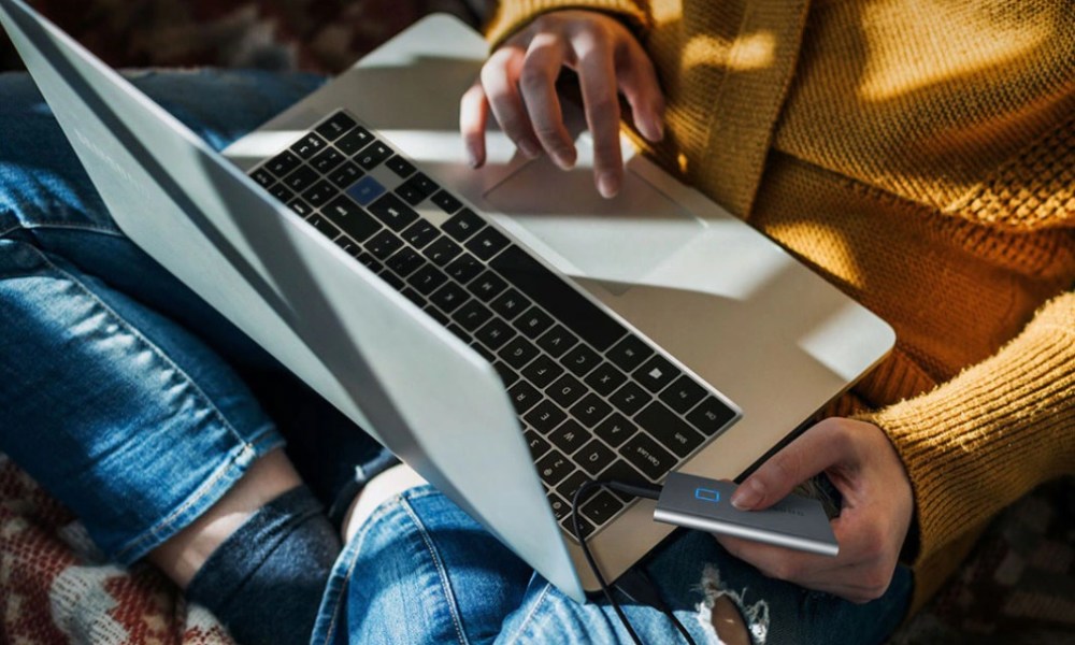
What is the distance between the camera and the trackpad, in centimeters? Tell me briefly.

Approximately 89.9 cm.

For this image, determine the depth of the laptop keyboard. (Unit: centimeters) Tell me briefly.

Somewhere near 85.5 cm.

